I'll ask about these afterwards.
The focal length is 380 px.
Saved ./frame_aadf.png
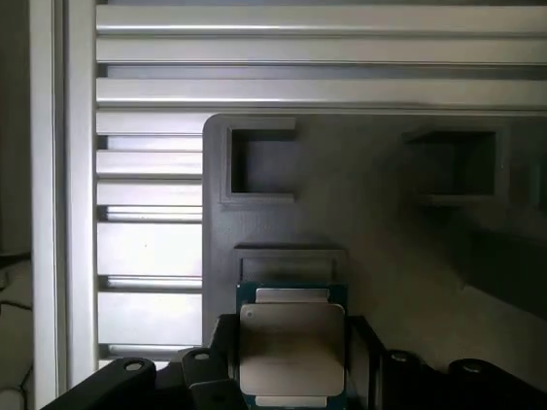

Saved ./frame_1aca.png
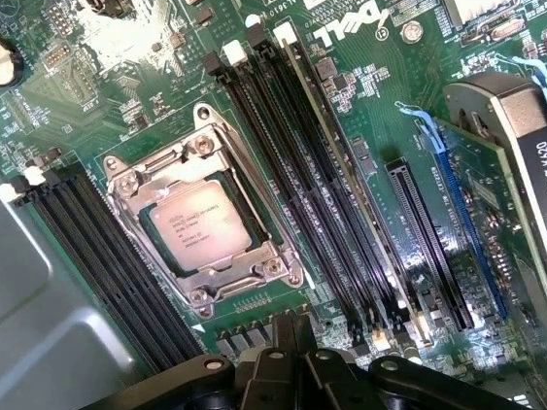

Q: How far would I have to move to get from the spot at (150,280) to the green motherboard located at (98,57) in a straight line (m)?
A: 0.116 metres
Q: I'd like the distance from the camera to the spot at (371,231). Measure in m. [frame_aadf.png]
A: 0.204 metres
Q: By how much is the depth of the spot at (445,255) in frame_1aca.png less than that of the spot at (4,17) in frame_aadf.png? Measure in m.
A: 0.815 metres
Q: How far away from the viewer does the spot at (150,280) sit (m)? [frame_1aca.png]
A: 0.210 metres
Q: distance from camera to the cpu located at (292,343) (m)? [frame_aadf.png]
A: 0.141 metres
